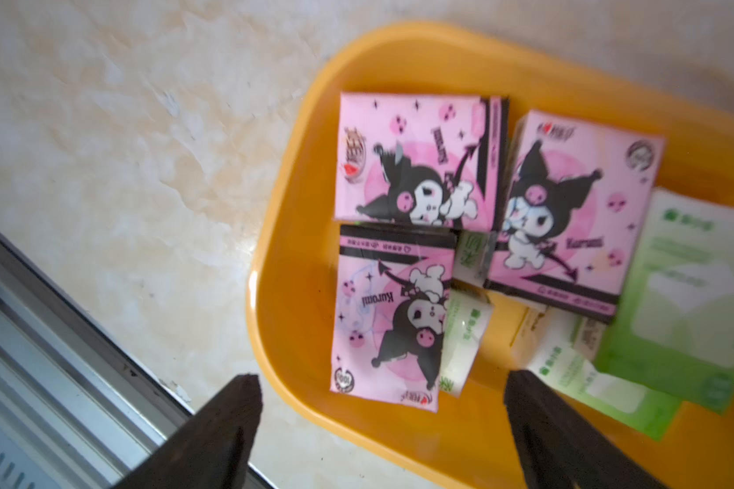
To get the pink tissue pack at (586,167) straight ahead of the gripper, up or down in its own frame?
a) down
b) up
b
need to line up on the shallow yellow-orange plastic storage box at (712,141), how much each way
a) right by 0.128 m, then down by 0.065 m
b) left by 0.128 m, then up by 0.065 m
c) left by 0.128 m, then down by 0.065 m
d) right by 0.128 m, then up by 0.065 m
d
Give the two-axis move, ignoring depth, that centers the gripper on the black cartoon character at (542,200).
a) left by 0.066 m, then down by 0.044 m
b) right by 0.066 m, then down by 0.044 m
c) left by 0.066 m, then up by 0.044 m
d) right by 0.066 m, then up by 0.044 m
d
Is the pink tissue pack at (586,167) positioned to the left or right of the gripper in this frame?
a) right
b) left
a
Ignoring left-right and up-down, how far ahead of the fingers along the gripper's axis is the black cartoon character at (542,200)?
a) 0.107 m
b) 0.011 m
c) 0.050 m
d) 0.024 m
c
